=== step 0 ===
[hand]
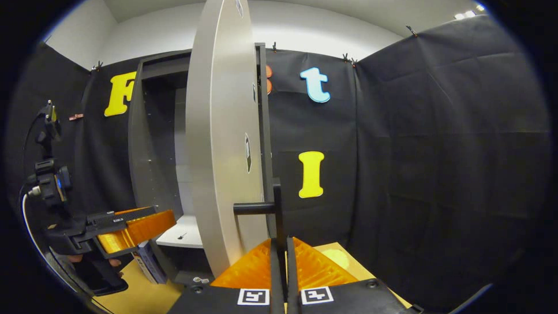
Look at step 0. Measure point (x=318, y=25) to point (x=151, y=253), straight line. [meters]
roughly 1.889 metres

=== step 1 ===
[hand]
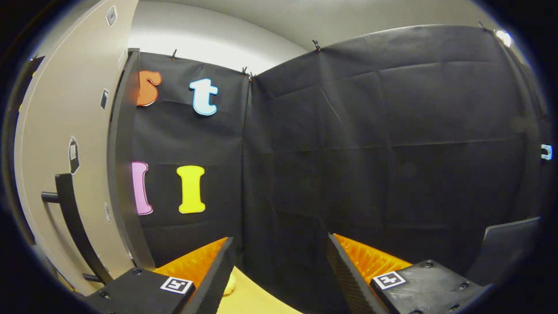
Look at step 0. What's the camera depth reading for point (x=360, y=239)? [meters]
roughly 1.078 metres

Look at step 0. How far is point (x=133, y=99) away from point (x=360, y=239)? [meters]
roughly 1.462 metres

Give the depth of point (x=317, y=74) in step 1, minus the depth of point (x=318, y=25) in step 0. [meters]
-0.253 metres

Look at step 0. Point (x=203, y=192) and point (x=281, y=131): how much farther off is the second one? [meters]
roughly 0.889 metres

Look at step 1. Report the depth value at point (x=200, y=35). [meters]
roughly 0.972 metres

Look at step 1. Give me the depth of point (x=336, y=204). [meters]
roughly 0.745 metres

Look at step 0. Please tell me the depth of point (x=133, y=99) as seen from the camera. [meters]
roughly 0.372 metres

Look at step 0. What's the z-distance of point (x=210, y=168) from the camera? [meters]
roughly 0.114 metres

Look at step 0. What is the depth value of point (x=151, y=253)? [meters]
roughly 0.500 metres

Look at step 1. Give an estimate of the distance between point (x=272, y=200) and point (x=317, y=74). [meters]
roughly 0.801 metres

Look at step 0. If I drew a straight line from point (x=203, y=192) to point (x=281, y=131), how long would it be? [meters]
roughly 0.911 metres

